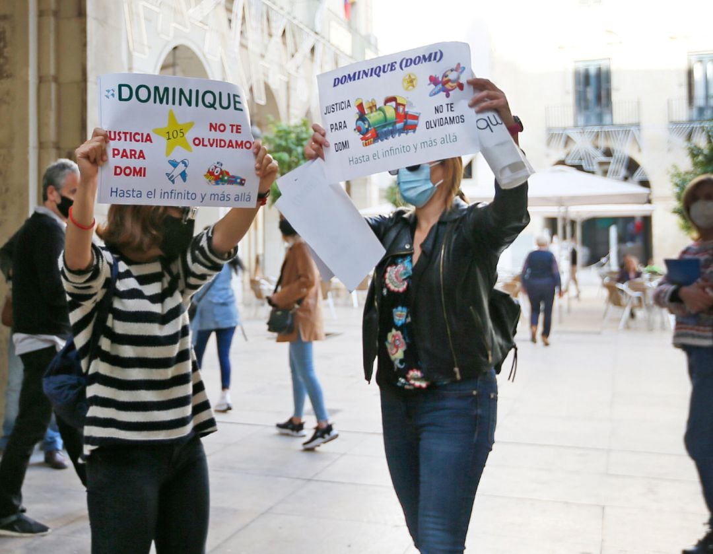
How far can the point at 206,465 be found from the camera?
263 cm

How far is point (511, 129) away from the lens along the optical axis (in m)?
2.54

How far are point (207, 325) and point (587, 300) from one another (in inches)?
684

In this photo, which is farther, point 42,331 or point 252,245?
point 252,245

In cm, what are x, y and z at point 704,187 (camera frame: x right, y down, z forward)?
(178, -46, 404)

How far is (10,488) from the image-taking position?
4316mm

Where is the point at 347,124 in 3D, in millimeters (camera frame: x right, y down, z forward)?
(-32, -540, 2795)

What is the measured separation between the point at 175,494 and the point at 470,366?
3.46 feet

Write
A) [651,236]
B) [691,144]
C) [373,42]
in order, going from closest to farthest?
1. [373,42]
2. [691,144]
3. [651,236]

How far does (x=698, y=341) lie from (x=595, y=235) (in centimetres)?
4251

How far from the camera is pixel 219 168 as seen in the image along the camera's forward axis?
8.87ft

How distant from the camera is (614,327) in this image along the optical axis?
51.7 feet

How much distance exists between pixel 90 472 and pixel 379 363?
40.8 inches

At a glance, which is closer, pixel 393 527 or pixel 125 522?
pixel 125 522

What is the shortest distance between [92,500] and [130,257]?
30.1 inches

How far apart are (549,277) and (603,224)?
3317 centimetres

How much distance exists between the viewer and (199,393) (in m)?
2.69

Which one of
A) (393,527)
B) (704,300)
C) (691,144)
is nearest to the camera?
(704,300)

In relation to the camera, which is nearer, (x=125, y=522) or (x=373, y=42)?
(x=125, y=522)

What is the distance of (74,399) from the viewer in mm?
2592

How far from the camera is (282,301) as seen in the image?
649 cm

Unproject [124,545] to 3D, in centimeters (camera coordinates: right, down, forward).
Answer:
(-70, 81, 238)

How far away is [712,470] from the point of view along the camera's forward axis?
12.4 ft
